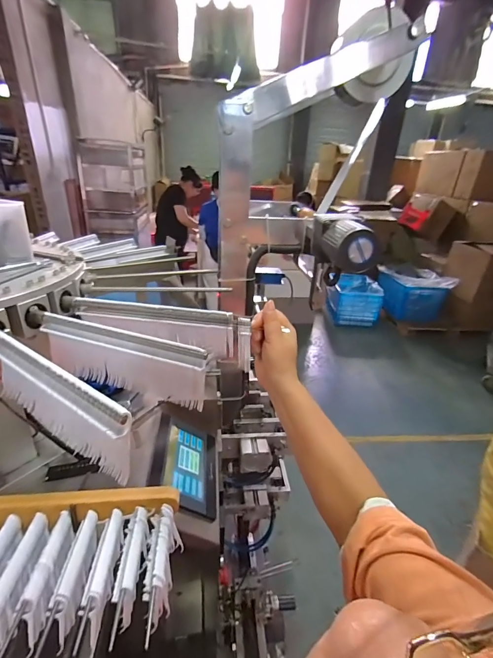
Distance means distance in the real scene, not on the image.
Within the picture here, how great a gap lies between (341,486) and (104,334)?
1.076 feet

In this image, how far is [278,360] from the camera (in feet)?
1.392

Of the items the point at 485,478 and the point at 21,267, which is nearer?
the point at 21,267

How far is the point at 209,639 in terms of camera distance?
712 millimetres

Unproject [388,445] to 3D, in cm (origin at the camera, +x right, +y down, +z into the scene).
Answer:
(81.8, 67.1, 185.9)

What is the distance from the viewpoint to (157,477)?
0.571 meters

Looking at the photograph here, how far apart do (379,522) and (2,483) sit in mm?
562

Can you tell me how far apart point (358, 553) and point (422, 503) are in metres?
1.751

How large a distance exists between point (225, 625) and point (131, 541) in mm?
740

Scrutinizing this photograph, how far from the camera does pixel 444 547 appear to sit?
1.615 m

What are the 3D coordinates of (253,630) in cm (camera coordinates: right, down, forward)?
(1.7, 78.8, 84.6)

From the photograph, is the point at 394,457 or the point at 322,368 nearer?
the point at 394,457

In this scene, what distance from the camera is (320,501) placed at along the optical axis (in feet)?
1.292

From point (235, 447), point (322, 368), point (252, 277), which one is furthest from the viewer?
point (322, 368)

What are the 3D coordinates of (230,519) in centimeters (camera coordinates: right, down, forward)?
(-5.9, 69.7, 118.5)

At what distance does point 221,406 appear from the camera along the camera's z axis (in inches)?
30.02

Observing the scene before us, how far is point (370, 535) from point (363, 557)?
0.071 feet

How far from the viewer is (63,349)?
399 mm

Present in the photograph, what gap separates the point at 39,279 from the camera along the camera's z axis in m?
0.412

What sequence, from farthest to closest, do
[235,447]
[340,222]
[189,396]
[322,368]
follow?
[322,368], [235,447], [340,222], [189,396]

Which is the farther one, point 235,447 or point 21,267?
point 235,447

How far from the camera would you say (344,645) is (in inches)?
3.25

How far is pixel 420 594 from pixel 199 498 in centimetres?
40.2
